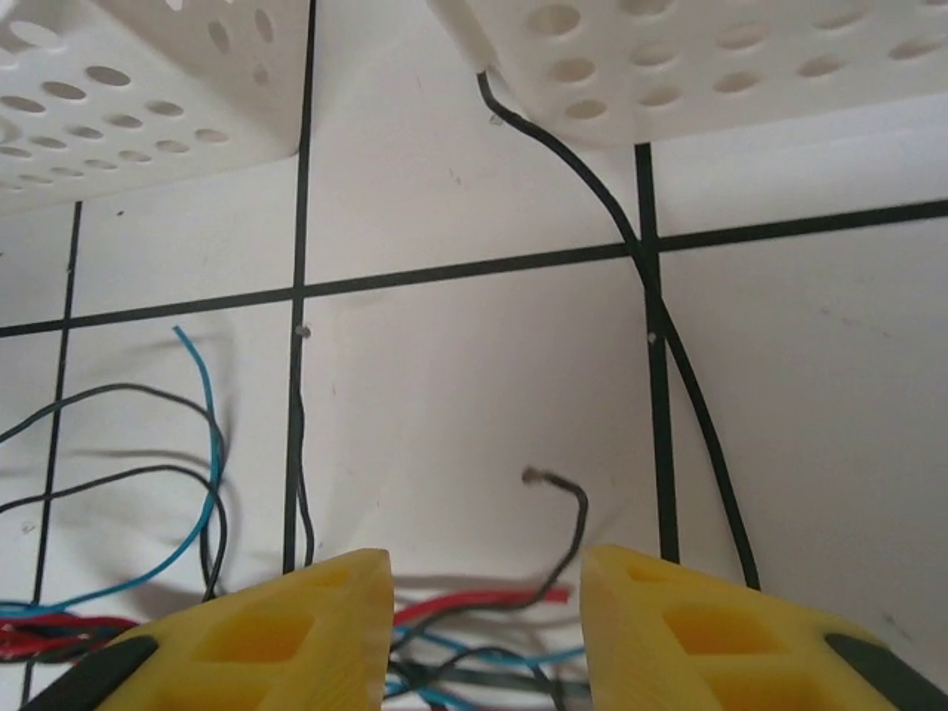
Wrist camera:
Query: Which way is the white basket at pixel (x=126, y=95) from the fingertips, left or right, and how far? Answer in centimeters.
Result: 8.6 to the left
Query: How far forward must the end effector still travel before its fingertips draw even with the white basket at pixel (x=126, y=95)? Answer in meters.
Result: 0.085
